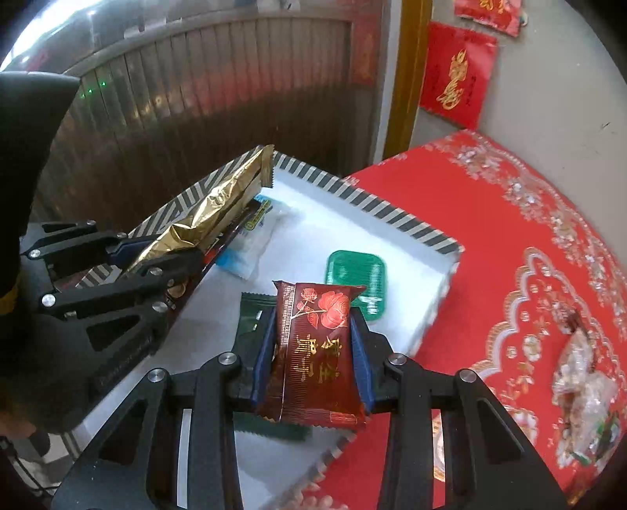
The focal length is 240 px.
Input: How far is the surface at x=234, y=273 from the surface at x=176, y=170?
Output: 0.263 metres
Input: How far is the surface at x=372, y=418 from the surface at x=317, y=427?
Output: 0.036 metres
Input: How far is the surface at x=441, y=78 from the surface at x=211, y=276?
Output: 0.638 metres
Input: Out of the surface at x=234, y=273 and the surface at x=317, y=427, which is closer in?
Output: the surface at x=317, y=427
